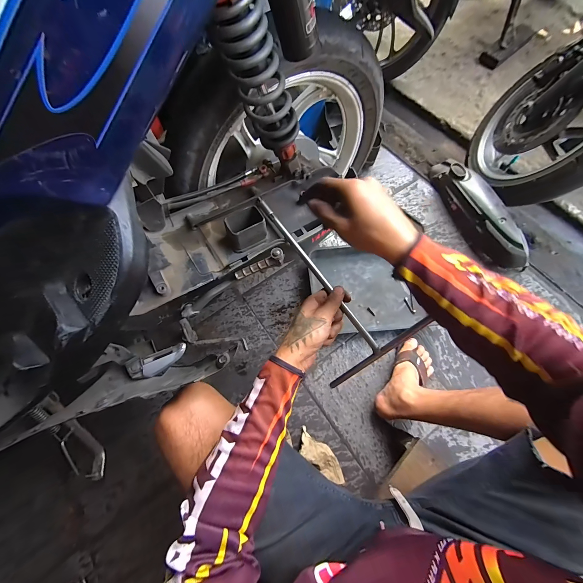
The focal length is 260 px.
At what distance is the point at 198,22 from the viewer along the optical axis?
0.670 ft

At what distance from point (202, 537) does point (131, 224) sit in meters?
0.322

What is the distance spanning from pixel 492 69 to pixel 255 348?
1.612 metres

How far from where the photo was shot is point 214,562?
0.820 ft

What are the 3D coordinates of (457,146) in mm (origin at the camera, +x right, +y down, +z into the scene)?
(672, -588, 1046)

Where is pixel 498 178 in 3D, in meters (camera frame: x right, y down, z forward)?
(0.670, -0.365, 0.836)

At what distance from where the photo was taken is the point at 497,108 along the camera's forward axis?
0.867 meters

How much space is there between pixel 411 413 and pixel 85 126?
66.4cm

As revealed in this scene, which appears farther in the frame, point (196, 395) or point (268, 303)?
point (268, 303)

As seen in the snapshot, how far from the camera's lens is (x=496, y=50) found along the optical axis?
1193 mm

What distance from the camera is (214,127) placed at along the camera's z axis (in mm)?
365

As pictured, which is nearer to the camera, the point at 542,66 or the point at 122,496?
the point at 122,496

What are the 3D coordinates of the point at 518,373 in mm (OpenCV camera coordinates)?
(226, 82, 257)

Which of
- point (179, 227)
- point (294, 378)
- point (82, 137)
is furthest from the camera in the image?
point (179, 227)

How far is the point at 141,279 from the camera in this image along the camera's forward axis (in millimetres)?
279

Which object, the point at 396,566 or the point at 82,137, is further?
the point at 396,566

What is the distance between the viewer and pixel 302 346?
0.319 metres

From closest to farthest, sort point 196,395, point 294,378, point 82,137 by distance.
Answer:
point 82,137, point 294,378, point 196,395

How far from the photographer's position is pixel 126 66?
18.5 centimetres

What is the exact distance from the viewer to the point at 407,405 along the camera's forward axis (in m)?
0.555

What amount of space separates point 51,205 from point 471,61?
173.0 cm

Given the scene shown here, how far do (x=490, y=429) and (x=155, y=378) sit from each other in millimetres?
572

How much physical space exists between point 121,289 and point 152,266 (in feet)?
0.400
